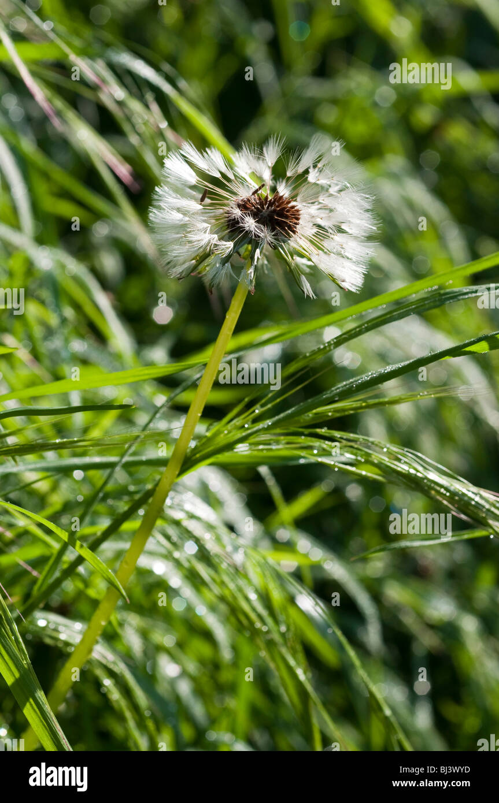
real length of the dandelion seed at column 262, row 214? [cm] approximately 4.2 centimeters
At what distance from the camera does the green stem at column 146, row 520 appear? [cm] approximately 19.1 centimeters
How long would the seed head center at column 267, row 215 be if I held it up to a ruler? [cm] approximately 1.3 centimeters
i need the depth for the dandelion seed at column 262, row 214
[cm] approximately 18.3 centimeters
